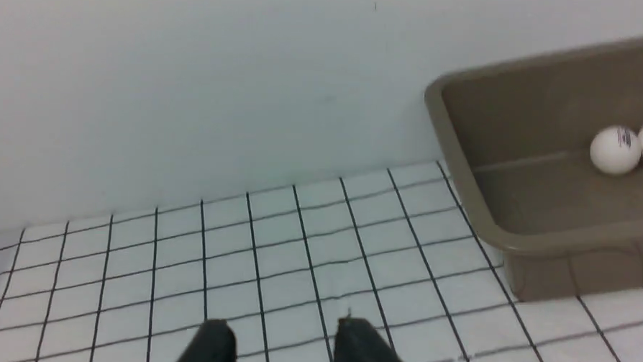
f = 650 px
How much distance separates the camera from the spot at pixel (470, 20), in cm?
57.1 centimetres
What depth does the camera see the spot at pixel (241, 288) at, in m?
0.556 metres
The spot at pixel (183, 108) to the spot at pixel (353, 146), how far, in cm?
16.6 centimetres
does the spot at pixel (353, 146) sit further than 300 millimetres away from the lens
Yes
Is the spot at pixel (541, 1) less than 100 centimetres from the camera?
Yes
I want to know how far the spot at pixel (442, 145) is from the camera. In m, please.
0.544 metres
